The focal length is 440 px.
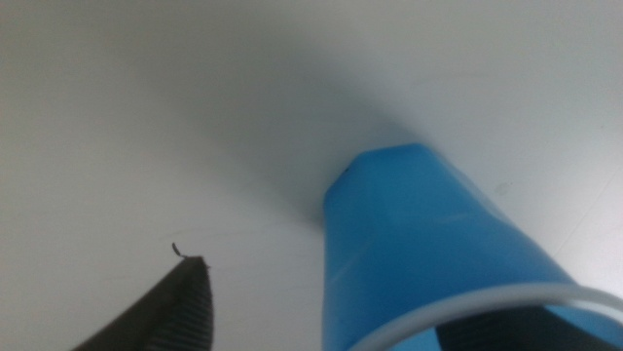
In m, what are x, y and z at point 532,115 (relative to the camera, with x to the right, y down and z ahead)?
(0.068, -0.018, 0.135)

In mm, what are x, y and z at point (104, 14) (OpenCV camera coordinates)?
(-51, -40, 109)

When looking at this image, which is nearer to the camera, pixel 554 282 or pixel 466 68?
pixel 466 68

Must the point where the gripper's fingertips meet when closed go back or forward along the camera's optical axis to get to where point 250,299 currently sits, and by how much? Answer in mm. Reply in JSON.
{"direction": "forward", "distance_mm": 37}

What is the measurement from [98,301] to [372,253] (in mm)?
98

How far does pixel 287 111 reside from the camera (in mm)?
125

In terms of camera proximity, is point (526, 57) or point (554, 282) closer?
point (526, 57)

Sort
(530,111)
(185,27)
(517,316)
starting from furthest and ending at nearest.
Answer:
(530,111)
(185,27)
(517,316)

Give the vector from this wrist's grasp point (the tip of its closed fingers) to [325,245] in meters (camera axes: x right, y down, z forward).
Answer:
(0.000, -0.010, 0.016)

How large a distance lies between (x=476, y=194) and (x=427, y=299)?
56 mm

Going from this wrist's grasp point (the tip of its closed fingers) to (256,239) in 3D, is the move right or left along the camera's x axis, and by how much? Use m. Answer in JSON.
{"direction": "left", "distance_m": 0.022}

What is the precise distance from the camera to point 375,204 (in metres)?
0.12

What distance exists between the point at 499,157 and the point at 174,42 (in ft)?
0.34

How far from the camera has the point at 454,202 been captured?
0.425ft

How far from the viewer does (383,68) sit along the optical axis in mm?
122

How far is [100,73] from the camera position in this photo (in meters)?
0.12

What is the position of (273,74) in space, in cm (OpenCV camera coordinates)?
(-1.0, -2.7, 12.0)

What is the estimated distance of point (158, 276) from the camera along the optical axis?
0.15 m

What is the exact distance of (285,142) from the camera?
0.13 metres

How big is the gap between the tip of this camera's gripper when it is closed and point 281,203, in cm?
3.3

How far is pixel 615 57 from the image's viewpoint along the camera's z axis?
12.9 centimetres

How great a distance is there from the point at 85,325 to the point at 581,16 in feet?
0.60

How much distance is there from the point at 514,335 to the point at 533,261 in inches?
3.60

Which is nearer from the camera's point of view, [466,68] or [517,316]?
[517,316]

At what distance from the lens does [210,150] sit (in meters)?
0.13

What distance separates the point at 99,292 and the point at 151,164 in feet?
0.17

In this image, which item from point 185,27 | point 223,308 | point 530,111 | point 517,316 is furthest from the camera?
point 223,308
